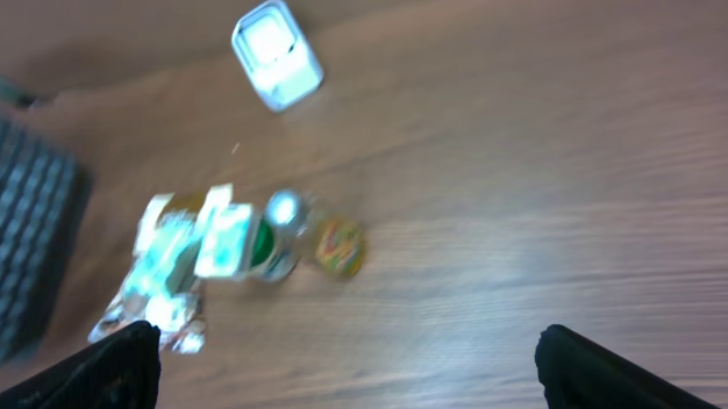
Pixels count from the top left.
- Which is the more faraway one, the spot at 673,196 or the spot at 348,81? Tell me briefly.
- The spot at 348,81, I'd say.
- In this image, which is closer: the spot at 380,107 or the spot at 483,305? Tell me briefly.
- It looks like the spot at 483,305 is nearer.
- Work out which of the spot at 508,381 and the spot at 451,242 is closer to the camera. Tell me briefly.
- The spot at 508,381, it seems.
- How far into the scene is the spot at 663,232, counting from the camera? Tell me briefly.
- 36.7 cm, roughly.
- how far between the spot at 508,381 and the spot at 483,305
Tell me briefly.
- Around 7.4 cm, point to point.
